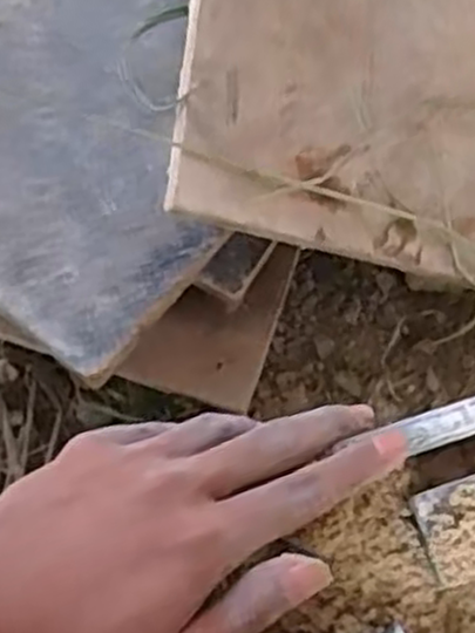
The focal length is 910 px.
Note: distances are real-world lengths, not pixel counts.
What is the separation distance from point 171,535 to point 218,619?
3.5 centimetres

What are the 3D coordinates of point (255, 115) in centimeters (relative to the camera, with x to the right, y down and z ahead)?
(0.9, -10.2, 45.7)

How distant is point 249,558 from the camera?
352mm

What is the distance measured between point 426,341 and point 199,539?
246 mm

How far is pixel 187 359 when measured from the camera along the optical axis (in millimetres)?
507

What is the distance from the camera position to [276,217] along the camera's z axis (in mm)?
447

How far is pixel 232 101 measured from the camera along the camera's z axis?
0.450m

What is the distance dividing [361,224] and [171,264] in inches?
3.99

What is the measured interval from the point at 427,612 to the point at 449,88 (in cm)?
28.6

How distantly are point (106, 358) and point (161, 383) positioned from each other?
55mm

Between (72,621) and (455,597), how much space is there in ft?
0.539

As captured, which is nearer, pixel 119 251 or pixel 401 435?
pixel 401 435

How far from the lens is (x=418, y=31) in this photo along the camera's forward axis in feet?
1.670

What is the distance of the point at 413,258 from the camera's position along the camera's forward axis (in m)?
0.484

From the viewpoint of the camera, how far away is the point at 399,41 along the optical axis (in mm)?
502

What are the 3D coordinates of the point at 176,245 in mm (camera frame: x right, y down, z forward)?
(-32, -38, 480)

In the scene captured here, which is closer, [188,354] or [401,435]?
[401,435]

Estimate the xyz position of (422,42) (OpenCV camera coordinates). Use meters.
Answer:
(0.106, -0.156, 0.509)

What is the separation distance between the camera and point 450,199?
0.499m

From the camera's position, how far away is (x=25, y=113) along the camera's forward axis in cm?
49.4
